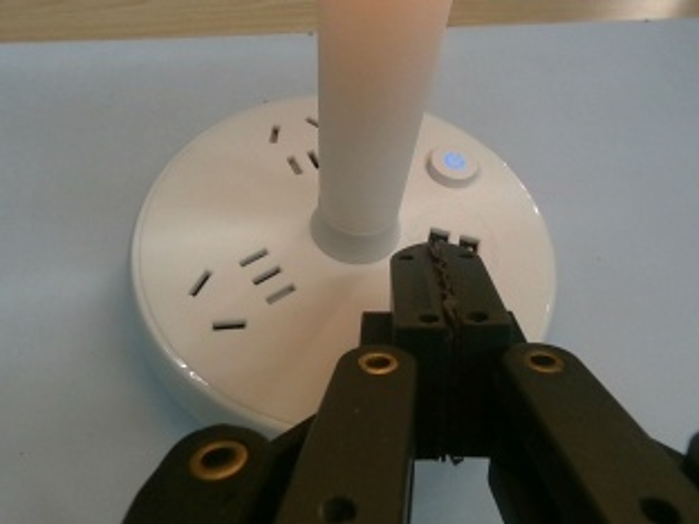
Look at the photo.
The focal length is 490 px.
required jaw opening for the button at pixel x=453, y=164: 1.5 centimeters
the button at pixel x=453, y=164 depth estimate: 14.7 centimeters
